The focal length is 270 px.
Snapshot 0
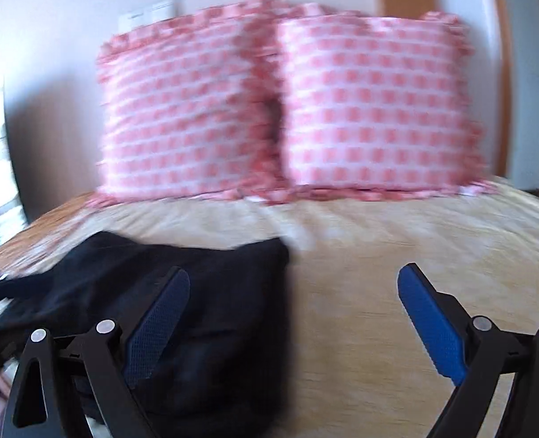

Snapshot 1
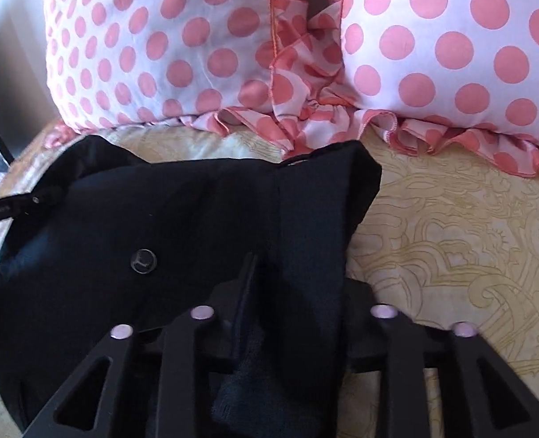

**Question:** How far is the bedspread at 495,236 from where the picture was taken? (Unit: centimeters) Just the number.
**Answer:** 12.4

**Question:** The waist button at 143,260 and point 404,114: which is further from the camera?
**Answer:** point 404,114

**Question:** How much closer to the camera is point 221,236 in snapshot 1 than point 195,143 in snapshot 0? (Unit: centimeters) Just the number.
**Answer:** 38.6

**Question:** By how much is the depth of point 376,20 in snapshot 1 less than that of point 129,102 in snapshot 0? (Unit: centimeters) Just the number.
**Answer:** 38.5

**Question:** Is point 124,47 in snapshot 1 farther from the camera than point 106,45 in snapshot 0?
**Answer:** no

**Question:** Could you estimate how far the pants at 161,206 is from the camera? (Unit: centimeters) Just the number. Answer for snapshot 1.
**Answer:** 15.3

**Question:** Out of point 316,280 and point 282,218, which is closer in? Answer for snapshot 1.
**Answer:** point 316,280

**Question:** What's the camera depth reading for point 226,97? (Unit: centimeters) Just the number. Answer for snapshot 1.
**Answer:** 22.5

